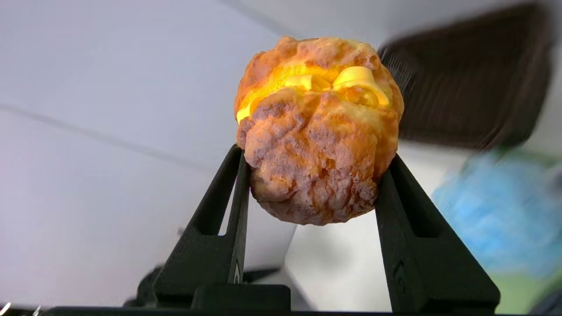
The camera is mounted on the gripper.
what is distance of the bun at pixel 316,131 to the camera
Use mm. Approx. 104 millimetres.
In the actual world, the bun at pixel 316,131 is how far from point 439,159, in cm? Approx. 46.3 centimetres.
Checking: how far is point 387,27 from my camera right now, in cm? Approx. 54.5 centimetres.
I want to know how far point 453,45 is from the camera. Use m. Approx. 0.453 metres.
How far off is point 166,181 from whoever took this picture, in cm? Approx. 63.3 centimetres.
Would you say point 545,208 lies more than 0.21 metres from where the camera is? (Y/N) Y.
